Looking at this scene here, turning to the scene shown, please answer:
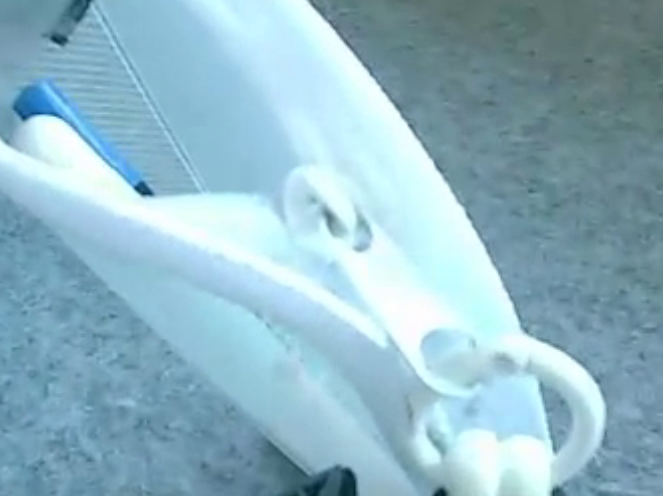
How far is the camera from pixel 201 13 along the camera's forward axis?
142 mm

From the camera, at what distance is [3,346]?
36.0 centimetres

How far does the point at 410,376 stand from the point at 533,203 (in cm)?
29.8

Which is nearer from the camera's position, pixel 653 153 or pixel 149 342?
pixel 149 342

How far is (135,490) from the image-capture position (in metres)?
0.304

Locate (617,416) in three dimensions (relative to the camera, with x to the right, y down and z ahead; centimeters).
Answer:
(10.0, 5.9, 30.5)

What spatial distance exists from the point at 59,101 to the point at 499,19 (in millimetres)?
403

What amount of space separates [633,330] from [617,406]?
0.128 ft

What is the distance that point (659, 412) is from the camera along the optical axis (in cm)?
30.4

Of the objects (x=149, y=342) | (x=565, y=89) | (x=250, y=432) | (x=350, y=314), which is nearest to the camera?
(x=350, y=314)

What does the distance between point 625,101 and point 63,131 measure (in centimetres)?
35.1

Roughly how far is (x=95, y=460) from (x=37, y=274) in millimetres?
109

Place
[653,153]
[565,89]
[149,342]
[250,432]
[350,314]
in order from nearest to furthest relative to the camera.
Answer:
[350,314] < [250,432] < [149,342] < [653,153] < [565,89]

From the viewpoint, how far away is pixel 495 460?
0.115m

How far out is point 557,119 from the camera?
0.446 metres

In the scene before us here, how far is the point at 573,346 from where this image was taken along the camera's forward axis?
332 mm

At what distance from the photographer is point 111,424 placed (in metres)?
0.327

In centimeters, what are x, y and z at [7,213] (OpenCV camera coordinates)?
(-14.5, -1.5, 42.9)

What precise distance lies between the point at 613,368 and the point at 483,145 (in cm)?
15.1

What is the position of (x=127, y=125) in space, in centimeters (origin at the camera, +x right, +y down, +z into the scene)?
(-4.0, -2.4, 18.8)

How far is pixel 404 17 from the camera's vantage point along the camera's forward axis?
541mm

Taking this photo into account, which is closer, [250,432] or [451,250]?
[451,250]
